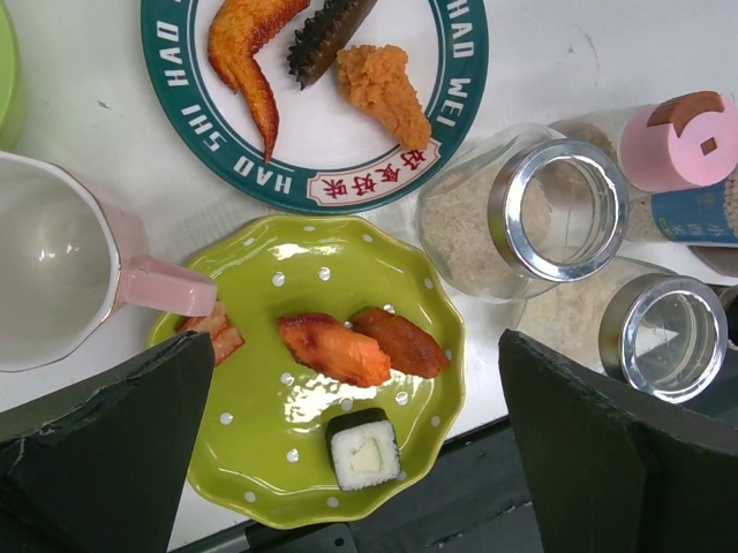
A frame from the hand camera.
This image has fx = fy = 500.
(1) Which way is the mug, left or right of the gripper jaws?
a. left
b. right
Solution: a.
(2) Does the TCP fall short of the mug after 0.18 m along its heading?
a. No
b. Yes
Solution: a.
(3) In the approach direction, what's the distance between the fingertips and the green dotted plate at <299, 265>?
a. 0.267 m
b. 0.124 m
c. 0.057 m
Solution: b.
